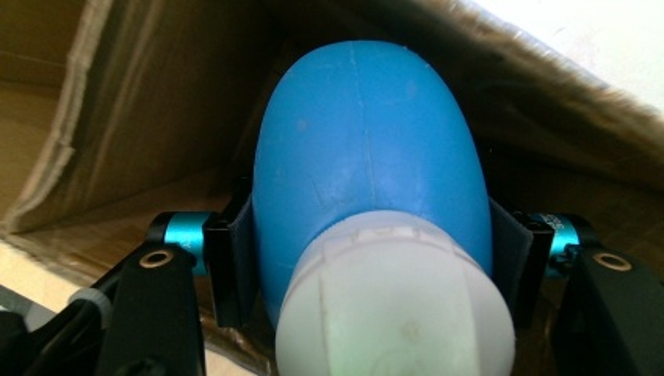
how far away is the white cap at (x=396, y=301) from the camera in this shot
I need it in mm. Answer: Roughly 55 mm
If I'm looking through this camera, how far away is point (x=620, y=32) in mm? Answer: Roughly 211 mm
Is the blue bottle at (x=368, y=141) out past 200 mm from the camera? True or false? Answer: False
Estimate depth: point (x=624, y=68). I need it in mm. Answer: Roughly 215 mm
